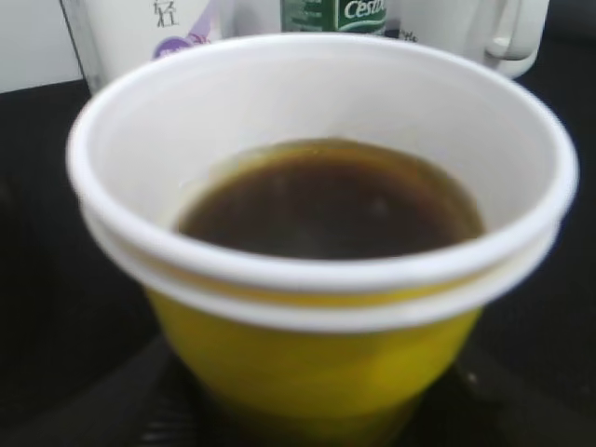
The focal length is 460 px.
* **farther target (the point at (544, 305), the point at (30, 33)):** the point at (30, 33)
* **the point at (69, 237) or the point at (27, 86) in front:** the point at (69, 237)
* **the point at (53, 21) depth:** 0.274 m
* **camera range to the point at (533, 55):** 0.274 m
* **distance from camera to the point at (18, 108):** 0.271 m
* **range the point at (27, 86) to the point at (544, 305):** 0.305 m
